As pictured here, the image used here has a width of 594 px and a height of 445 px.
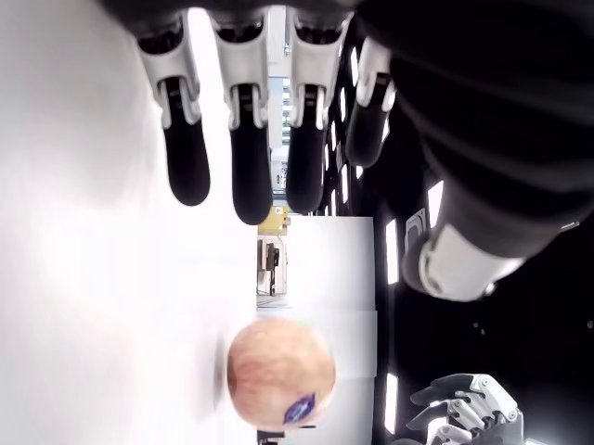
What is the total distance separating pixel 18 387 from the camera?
4.9 cm

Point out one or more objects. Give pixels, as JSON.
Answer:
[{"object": "apple", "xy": [280, 386]}]
